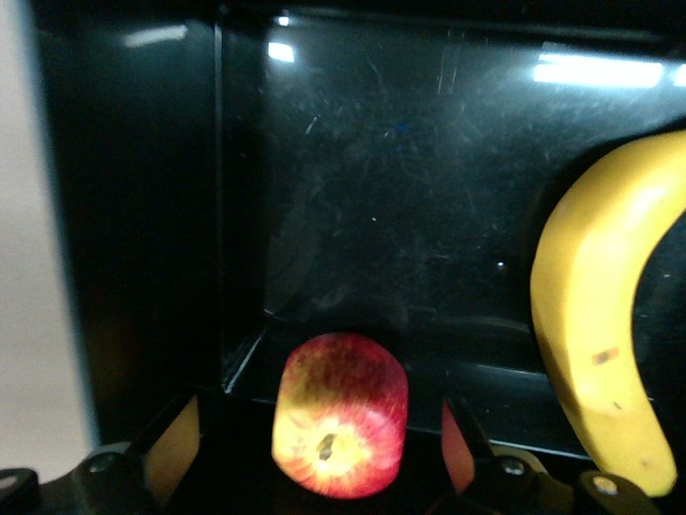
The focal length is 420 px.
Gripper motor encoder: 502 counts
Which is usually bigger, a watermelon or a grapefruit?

A watermelon

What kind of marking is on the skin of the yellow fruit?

Small brown spots

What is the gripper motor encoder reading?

The gripper motor encoder reads 502 counts.

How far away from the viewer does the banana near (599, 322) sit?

175 mm

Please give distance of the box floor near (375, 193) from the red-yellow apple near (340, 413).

106 mm

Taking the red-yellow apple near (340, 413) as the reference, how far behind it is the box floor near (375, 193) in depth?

30 mm

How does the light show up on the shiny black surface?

As bright white reflections

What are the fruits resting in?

A shiny black bin or box

